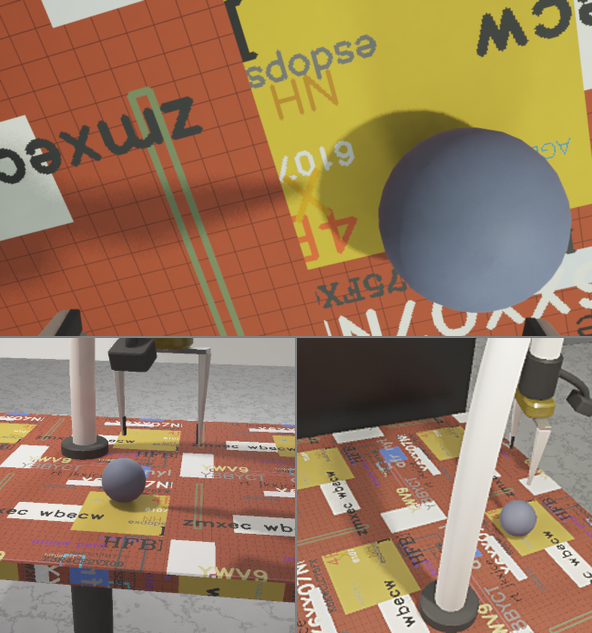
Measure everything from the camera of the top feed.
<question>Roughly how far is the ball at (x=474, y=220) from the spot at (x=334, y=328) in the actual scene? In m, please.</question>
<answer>0.114</answer>
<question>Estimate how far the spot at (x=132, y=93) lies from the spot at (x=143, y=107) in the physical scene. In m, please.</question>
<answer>0.007</answer>
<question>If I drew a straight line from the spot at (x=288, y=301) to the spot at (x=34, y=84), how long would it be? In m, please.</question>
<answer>0.144</answer>
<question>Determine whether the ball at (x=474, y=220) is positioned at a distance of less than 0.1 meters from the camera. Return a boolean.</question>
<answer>false</answer>
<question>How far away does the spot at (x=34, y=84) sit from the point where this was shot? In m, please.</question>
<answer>0.229</answer>
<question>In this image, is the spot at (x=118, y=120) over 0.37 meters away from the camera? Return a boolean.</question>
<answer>false</answer>
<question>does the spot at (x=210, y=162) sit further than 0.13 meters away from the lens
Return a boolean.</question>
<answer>true</answer>
